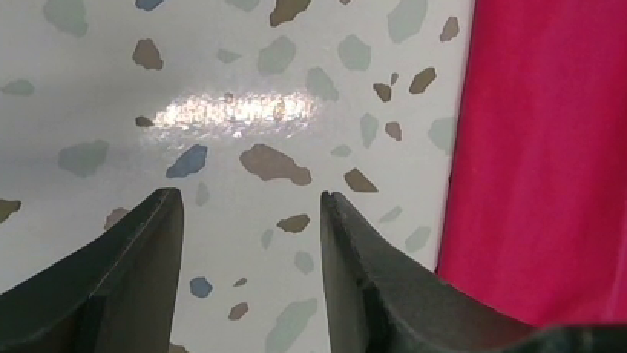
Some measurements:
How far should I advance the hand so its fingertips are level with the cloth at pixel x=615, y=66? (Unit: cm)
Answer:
11.6
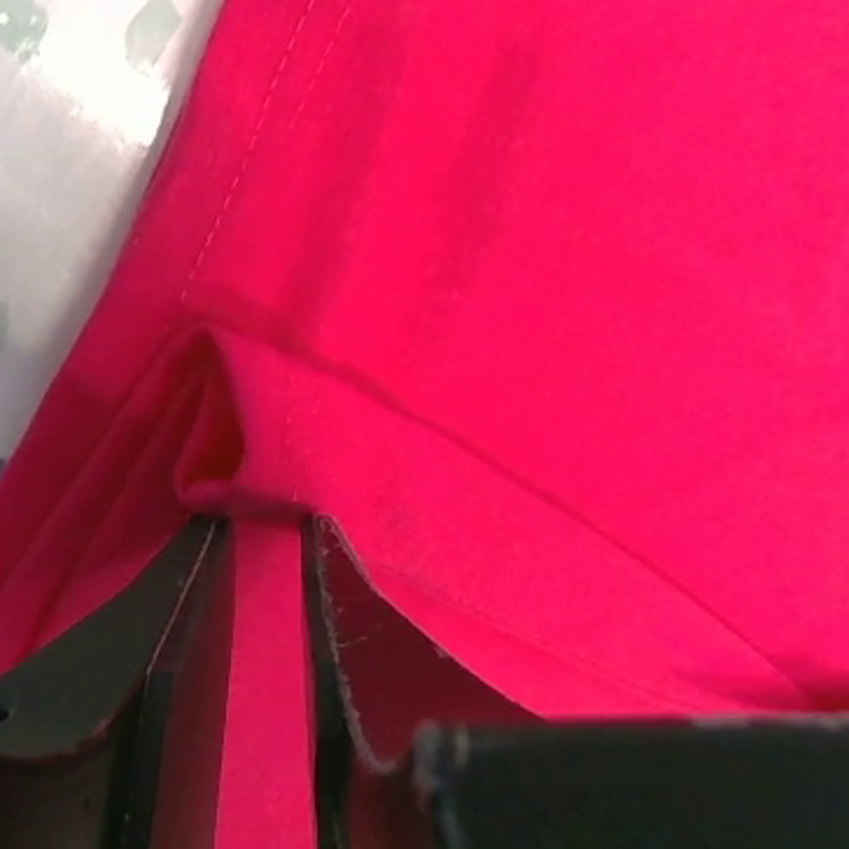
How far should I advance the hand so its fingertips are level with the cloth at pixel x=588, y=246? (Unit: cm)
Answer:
5.6
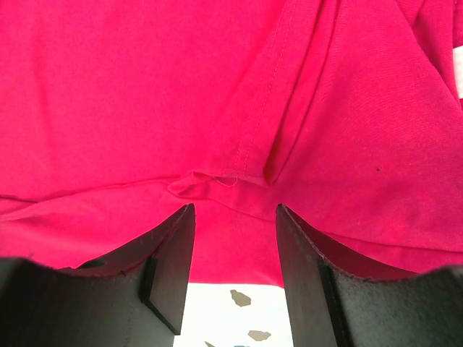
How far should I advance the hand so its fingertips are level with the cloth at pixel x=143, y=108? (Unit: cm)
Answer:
9.6
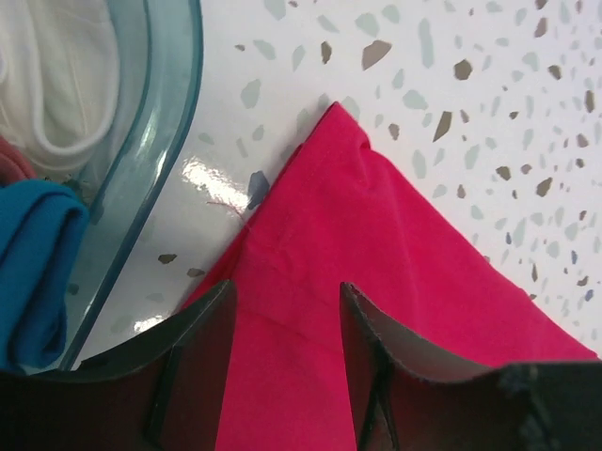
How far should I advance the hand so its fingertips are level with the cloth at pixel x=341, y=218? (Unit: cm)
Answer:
7.0
